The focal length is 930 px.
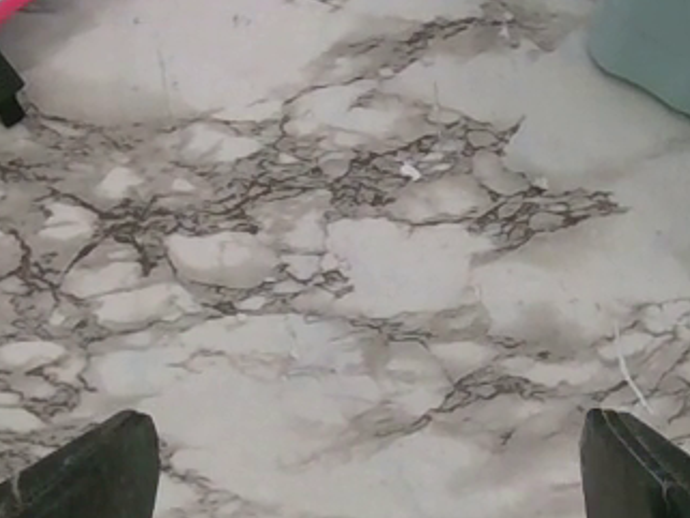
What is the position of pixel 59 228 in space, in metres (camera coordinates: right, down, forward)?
(-0.102, -0.010, 0.346)

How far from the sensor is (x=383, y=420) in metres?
0.332

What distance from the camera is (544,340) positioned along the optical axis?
354 millimetres

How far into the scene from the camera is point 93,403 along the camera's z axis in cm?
32.1

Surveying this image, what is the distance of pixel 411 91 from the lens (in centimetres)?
39.2

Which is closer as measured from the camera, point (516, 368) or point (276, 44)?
point (516, 368)

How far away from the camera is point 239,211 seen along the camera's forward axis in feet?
1.176

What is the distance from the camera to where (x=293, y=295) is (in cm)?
34.7

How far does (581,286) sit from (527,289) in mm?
23

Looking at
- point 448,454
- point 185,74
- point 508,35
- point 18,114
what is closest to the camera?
point 448,454

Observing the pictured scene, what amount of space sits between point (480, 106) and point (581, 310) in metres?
0.098

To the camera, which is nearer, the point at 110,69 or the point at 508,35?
the point at 110,69

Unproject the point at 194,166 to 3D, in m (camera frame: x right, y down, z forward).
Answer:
(-0.057, -0.035, 0.364)

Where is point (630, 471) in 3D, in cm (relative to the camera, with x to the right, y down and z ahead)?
(3.6, 2.7, 11.4)

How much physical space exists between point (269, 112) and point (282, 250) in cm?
6.0

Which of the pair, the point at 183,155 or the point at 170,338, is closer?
the point at 170,338

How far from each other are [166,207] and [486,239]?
0.406ft

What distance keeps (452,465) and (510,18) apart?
204 millimetres

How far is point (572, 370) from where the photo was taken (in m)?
0.350

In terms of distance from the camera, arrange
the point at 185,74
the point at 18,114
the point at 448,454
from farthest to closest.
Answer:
the point at 185,74
the point at 18,114
the point at 448,454

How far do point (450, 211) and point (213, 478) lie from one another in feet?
0.454

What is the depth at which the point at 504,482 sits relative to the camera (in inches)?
12.92

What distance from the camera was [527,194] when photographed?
379 millimetres
